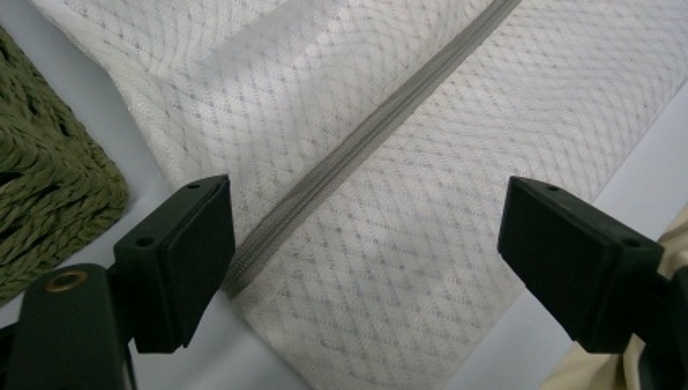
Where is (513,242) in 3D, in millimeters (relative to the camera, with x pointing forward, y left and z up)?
(96, -46, -13)

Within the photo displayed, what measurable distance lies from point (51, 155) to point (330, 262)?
3.35 inches

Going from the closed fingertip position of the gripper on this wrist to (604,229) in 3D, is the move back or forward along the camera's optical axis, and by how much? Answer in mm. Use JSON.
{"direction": "back", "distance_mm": 41}

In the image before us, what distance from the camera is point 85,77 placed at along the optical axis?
13.8 centimetres

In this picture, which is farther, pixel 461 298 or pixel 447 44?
pixel 447 44

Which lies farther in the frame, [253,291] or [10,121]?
[253,291]

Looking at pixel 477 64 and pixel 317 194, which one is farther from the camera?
pixel 477 64

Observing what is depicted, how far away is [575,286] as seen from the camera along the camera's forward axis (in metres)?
0.075

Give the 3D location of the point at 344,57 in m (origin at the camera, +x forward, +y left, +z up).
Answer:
(0.145, 0.000, 0.057)

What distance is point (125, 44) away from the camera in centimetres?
13.2

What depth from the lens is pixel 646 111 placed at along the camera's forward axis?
15.8cm

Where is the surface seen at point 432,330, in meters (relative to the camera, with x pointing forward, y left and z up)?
(0.125, -0.031, -0.048)

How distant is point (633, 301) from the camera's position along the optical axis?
0.069 metres

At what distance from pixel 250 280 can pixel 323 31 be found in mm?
101

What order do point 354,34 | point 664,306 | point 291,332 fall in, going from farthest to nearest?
point 354,34 → point 291,332 → point 664,306

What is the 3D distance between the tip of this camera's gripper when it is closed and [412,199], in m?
0.030

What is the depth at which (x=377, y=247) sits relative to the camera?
13.0 cm

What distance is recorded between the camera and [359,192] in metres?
0.135

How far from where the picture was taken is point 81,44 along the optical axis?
12.9cm

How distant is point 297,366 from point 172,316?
6.4cm

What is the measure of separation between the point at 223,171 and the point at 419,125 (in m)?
0.079

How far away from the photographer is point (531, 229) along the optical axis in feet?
0.289

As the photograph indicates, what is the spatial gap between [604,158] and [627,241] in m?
0.101

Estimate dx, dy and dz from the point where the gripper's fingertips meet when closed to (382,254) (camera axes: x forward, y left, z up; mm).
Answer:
(18, -4, -20)

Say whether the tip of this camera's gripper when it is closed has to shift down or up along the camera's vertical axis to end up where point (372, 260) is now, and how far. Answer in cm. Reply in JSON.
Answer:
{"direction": "down", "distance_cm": 2.2}

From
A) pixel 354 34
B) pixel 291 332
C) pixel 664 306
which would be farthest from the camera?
pixel 354 34

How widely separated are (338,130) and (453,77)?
5.7 centimetres
